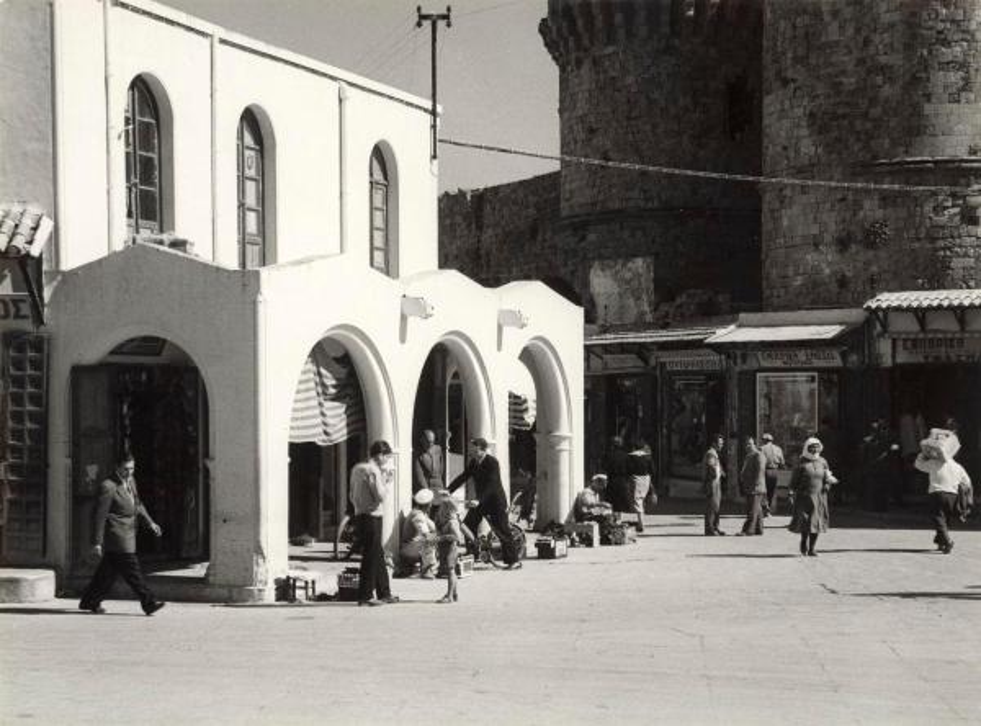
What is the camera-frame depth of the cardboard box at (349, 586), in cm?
1676.6
